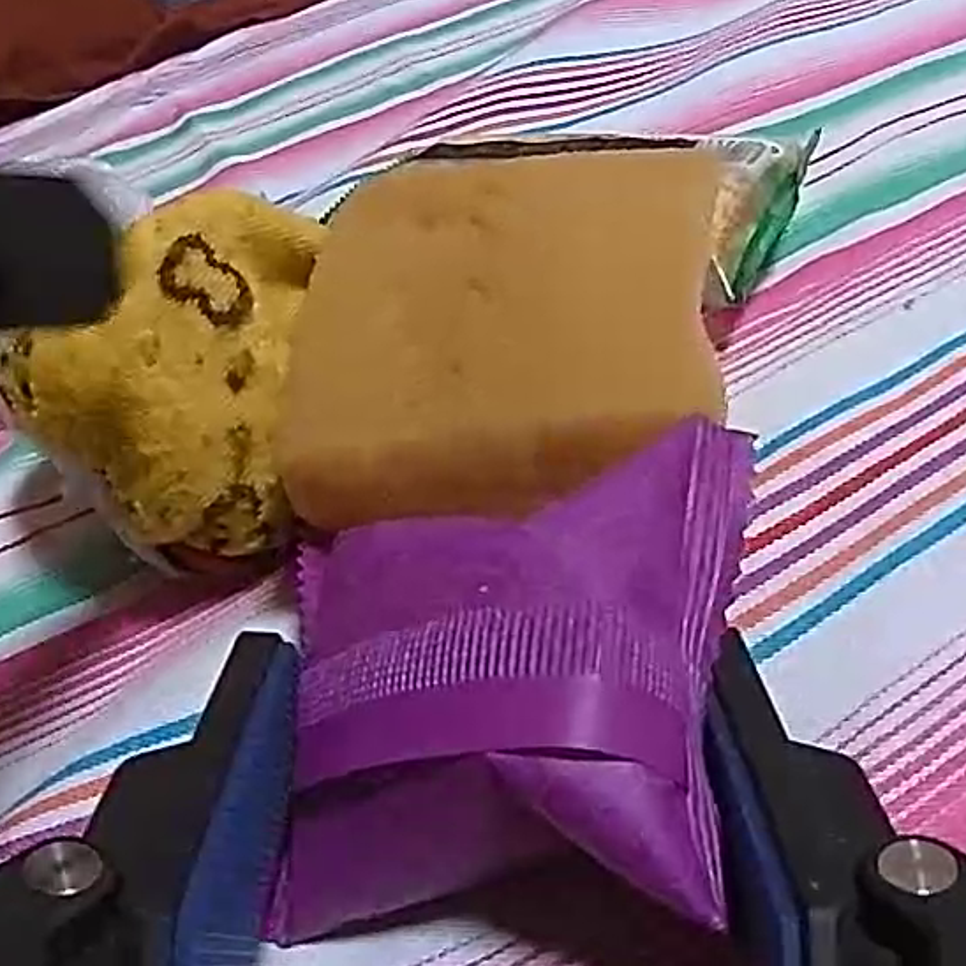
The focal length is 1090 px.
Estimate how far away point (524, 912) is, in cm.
10.5
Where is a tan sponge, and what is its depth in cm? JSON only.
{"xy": [506, 355], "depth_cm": 14.1}
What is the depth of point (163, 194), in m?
0.318
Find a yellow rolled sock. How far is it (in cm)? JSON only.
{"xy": [173, 374], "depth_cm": 14.7}
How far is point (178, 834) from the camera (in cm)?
8.1
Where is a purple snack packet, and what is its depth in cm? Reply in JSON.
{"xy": [517, 640], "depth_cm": 9.7}
